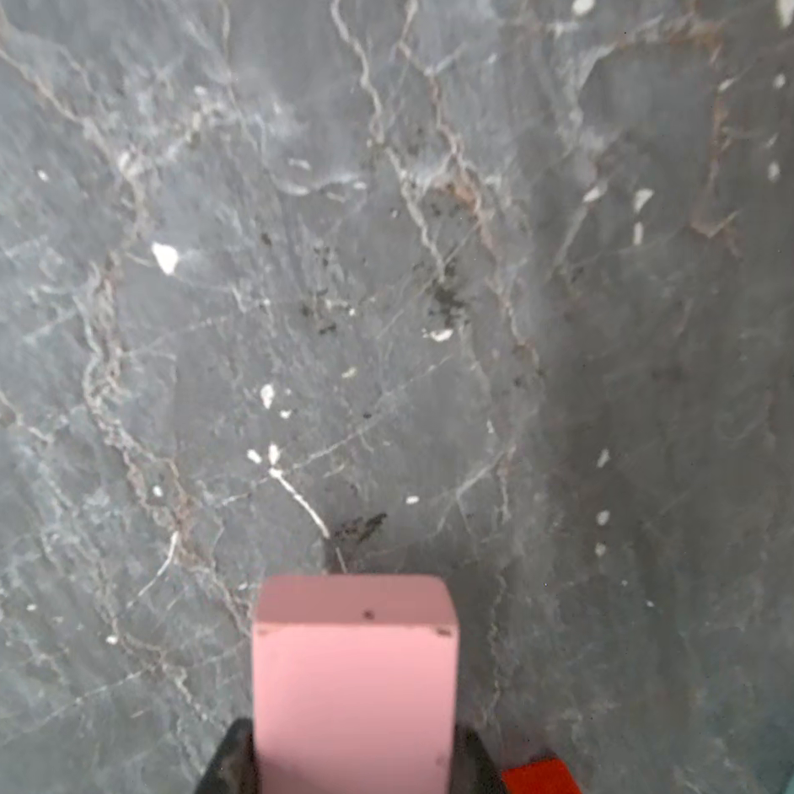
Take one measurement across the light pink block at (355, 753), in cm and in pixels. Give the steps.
Physical size: about 2.7 cm
Edges: (255, 753), (450, 753)
Apparent size = 450 - 255 = 195 px
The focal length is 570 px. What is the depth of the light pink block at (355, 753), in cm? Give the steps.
Depth = focal length * physical size / apparent size = 570 * 2.7 / 195 = 7.9 cm
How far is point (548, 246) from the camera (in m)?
0.106
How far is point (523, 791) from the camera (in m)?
0.137
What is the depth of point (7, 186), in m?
0.086
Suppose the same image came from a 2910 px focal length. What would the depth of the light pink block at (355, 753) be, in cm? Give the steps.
Depth = focal length * physical size / apparent size = 2910 * 2.7 / 195 = 40.3 cm
